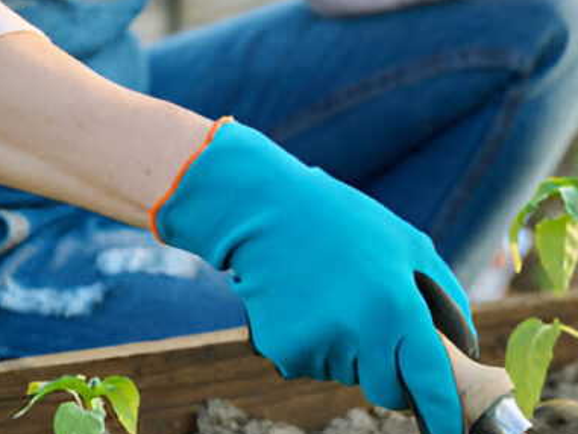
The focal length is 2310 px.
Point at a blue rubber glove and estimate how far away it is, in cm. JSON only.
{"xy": [325, 279], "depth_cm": 117.7}
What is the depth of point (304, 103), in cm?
162.2
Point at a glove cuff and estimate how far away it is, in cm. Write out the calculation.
Location: (220, 191)
Edges: (175, 246), (264, 137)
Apparent span = √((264 - 175)² + (246 - 137)²) = 141 px
Physical span ≈ 7.3 cm
Depth = focal length · physical span / apparent span = 2310 · 7.3 / 141 = 119.6 cm
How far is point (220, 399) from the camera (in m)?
1.370
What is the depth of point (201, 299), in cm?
144.9
